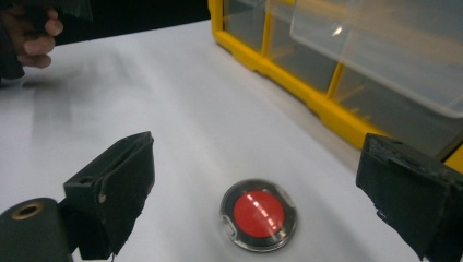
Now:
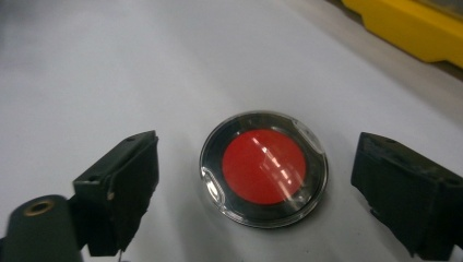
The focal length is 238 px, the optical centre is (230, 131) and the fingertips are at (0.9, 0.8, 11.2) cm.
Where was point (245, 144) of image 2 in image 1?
[247, 200]
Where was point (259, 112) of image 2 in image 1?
[255, 180]
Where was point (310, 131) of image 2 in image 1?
[286, 193]
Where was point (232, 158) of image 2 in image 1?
[240, 208]
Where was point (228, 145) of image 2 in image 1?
[237, 200]
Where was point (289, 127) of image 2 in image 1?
[274, 190]
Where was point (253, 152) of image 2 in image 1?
[253, 205]
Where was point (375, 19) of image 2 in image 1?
[327, 118]
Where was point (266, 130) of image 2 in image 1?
[260, 191]
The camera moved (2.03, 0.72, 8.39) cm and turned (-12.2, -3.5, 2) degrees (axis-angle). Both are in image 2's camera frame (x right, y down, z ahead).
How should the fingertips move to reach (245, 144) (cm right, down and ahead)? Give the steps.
Match in image 1: (247, 200)
Lens distortion: small
Without the rotation = (247, 200) rotated by (12.2, 3.5, -2) degrees = (262, 147)
Shift in x = 262 - 245 = 17 px
Pixels from centre = 262 - 230 = 32 px
Depth = (focal length · move right - pixels from centre · move ahead) / shift = (238 · 2.03 - 32 · 8.39) / 17 = (483.14 - 268.48) / 17 = 214.66 / 17 = 12.6 cm
Right of the camera = (x - centre x) · depth / focal length = (245 - 230) · 12.6 / 238 = 0.8 cm
Down from the camera = (y - centre y) · depth / focal length = (144 - 131) · 12.6 / 238 = 0.7 cm
Offset = (right, down, depth) - fingertips = (0.8, 0.7, 12.6) - (0.9, 0.8, 11.2) = (-0.1, -0.1, 1.4) cm
Is that point where the fingertips would close? maybe
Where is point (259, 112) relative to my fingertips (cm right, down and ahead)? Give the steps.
Match in image 1: (255, 180)
Lens distortion: small
Without the rotation = (255, 180) rotated by (12.2, 3.5, -2) degrees = (270, 128)
Shift in y = 128 - 112 = 16 px
Pixels from centre = 128 - 131 = -3 px
Depth = (focal length · move down - pixels from centre · move ahead) / shift = (238 · 0.72 - (-3) · 8.39) / 16 = (171.36 - (-25.17)) / 16 = 196.53 / 16 = 12.3 cm
Right of the camera = (x - centre x) · depth / focal length = (259 - 230) · 12.3 / 238 = 1.5 cm
Down from the camera = (y - centre y) · depth / focal length = (112 - 131) · 12.3 / 238 = -1.0 cm
Offset = (right, down, depth) - fingertips = (1.5, -1.0, 12.3) - (0.9, 0.8, 11.2) = (0.6, -1.8, 1.1) cm
Is that point where the fingertips would close? maybe
